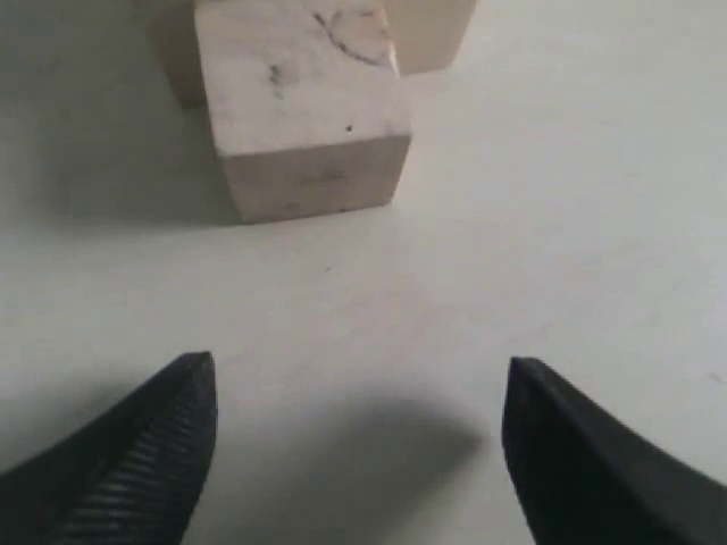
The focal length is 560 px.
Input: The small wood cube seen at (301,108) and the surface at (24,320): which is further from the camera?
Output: the surface at (24,320)
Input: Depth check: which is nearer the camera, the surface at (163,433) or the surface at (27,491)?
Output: the surface at (27,491)
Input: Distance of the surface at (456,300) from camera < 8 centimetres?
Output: no
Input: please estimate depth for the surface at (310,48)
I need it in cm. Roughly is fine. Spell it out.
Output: twelve centimetres
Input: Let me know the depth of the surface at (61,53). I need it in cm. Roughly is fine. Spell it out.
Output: fifteen centimetres
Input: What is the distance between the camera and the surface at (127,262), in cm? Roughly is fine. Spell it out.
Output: fourteen centimetres
